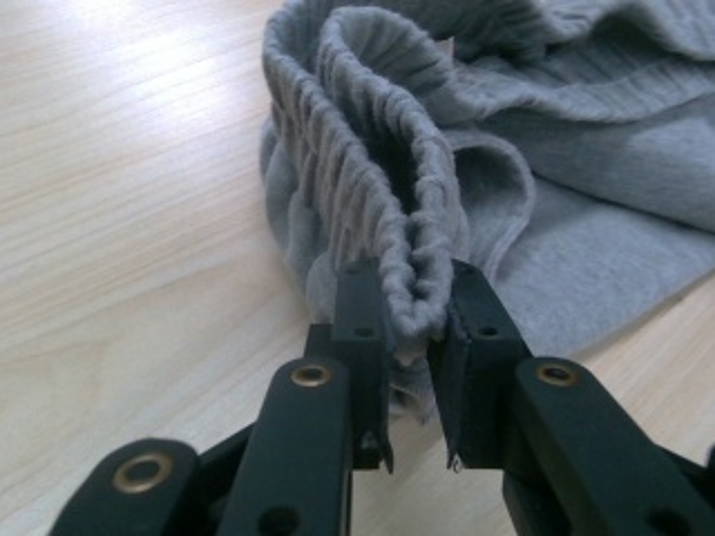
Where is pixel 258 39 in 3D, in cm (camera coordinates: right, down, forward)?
(-5.1, -11.8, 25.0)

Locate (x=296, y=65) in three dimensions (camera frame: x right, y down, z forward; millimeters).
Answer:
(-17, -54, 130)

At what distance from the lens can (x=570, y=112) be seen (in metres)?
0.174

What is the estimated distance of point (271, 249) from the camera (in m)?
0.175

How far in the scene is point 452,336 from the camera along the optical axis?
8.1cm

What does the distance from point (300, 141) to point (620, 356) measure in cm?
12.7

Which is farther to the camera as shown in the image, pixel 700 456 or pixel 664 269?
pixel 664 269

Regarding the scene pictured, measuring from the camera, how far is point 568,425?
0.197 ft

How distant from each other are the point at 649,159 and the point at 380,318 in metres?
0.151

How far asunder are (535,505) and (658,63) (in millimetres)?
190

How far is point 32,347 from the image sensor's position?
14.6 centimetres

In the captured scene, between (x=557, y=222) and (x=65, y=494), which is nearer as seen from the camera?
(x=65, y=494)

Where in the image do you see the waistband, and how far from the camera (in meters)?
[378, 190], 0.104 meters

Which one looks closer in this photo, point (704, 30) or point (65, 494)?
point (65, 494)

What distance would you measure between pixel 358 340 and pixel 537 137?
0.143m

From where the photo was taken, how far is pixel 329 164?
124 mm

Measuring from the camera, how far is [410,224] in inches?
3.93

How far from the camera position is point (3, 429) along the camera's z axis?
0.433 feet
